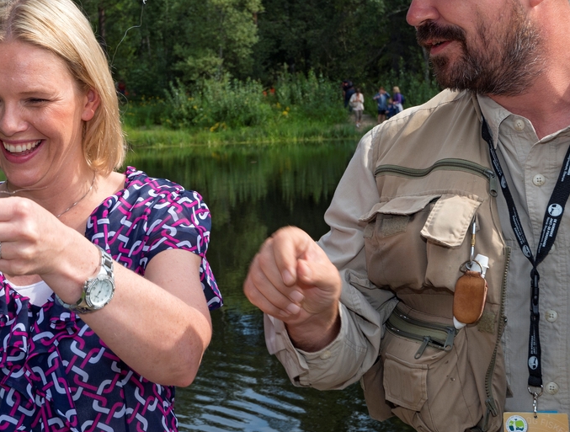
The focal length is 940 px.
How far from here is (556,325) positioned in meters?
2.11

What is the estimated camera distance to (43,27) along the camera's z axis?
2.35m

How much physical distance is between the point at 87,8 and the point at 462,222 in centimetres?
2597

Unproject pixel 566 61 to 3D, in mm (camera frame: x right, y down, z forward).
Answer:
(673, -371, 2245)

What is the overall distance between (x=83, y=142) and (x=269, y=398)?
4.63m

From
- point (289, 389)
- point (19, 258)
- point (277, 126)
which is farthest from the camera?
point (277, 126)

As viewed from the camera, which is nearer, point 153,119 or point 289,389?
point 289,389

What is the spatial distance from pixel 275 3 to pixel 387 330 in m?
43.6

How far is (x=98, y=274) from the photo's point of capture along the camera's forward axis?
6.34 ft

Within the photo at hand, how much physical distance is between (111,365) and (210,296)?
13.1 inches

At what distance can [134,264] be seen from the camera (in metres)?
2.30

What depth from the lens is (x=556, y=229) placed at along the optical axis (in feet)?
6.92

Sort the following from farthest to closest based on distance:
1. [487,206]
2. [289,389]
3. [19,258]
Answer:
[289,389]
[487,206]
[19,258]

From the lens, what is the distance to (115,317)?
197 centimetres

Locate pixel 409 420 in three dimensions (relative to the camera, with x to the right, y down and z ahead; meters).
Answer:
(0.30, 0.49, 2.28)

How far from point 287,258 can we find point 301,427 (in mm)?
4642

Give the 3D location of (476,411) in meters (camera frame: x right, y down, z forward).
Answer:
(0.43, 0.44, 2.13)

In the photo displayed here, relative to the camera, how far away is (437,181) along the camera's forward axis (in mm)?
2214

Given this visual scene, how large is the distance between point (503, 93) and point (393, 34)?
39.3m

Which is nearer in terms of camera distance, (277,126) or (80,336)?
(80,336)

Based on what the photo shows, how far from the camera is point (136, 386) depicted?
7.35ft

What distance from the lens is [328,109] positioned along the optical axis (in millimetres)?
35698

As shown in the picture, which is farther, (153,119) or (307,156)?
(153,119)
